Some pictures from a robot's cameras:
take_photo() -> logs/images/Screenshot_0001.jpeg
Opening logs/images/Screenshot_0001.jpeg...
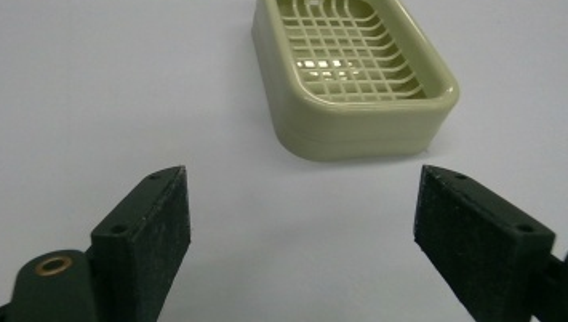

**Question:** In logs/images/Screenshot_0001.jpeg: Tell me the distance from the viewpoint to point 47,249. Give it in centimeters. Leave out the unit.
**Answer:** 12.8

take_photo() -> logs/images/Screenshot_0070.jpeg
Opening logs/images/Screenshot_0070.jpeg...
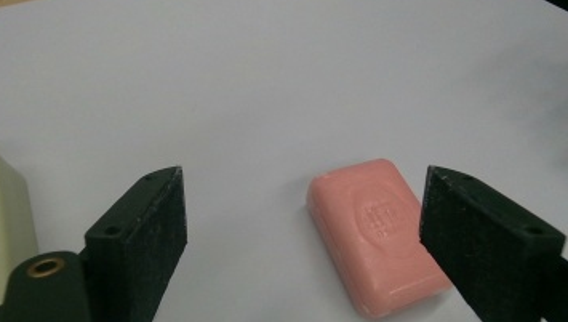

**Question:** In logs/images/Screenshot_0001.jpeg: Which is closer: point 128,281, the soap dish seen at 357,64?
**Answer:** point 128,281

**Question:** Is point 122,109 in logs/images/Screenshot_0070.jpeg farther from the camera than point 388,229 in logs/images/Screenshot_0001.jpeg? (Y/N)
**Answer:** Y

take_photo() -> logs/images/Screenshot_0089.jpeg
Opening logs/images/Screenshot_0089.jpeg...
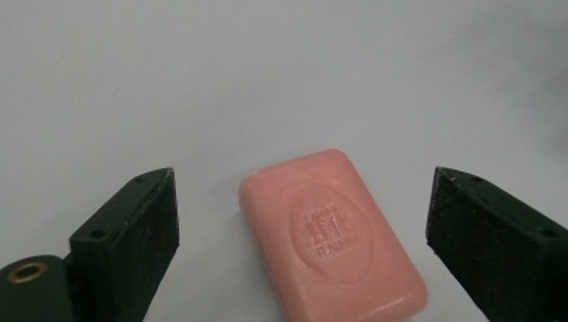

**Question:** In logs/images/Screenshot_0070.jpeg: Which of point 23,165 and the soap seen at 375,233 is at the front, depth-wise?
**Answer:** soap seen at 375,233

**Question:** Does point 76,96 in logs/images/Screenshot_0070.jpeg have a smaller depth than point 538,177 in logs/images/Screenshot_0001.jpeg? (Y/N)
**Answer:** N

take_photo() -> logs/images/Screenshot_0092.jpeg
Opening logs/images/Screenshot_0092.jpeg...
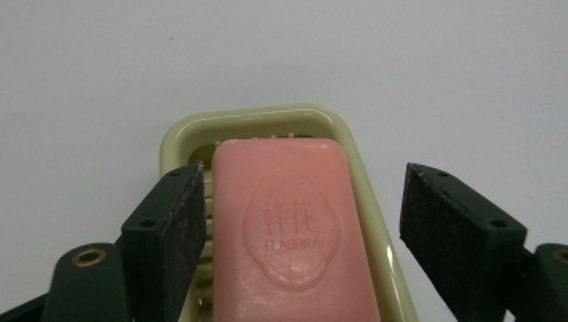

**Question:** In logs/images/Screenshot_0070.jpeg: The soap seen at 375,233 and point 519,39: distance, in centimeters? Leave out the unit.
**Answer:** 30.6

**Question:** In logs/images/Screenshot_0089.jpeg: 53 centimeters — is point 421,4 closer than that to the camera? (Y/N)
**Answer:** Y

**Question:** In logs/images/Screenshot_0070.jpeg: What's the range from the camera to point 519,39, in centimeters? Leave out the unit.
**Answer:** 35.7

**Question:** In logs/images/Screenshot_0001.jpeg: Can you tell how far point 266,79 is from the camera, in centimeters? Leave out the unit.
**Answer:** 19.2

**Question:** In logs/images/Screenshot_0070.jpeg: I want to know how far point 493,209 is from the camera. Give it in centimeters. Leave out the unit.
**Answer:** 7.8

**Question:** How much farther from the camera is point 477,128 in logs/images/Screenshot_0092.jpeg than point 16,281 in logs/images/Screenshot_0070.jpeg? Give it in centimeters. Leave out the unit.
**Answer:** 14.8

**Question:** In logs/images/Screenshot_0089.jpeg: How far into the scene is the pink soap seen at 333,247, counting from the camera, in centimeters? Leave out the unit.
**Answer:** 13.4

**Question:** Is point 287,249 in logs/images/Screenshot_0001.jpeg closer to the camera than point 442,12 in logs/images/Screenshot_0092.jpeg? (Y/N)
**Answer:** Y

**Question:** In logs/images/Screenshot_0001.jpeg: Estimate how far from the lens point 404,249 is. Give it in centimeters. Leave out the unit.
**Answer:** 15.0

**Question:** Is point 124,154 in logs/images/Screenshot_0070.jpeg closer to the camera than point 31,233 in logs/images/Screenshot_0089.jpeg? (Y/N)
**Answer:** N

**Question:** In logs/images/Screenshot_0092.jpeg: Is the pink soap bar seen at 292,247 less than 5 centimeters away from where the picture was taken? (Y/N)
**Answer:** N

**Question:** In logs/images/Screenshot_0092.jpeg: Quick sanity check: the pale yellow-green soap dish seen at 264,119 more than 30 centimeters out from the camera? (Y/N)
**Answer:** N

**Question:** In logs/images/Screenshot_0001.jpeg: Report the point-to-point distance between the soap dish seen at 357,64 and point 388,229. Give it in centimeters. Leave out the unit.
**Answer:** 9.5

